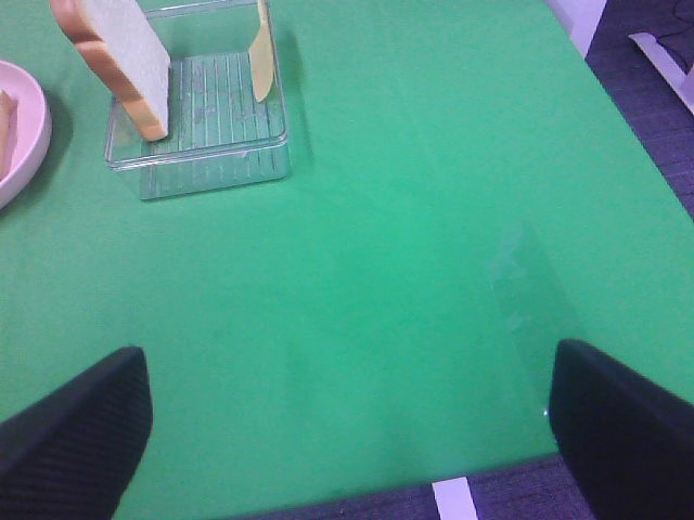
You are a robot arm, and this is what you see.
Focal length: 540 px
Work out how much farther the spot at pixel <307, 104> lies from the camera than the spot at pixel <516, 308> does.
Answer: 124 millimeters
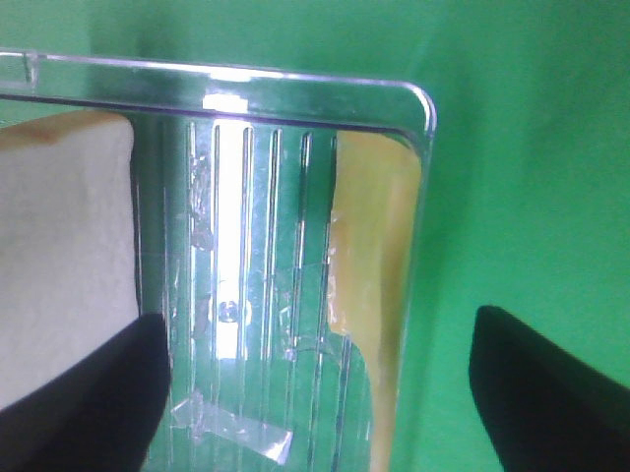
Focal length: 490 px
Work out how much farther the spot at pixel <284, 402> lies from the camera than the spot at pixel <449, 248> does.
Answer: 28 millimeters
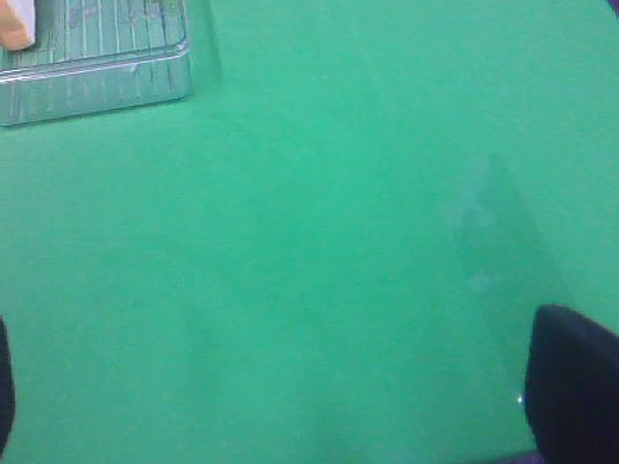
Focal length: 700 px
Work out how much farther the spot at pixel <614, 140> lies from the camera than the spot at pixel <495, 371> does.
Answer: 69 millimeters
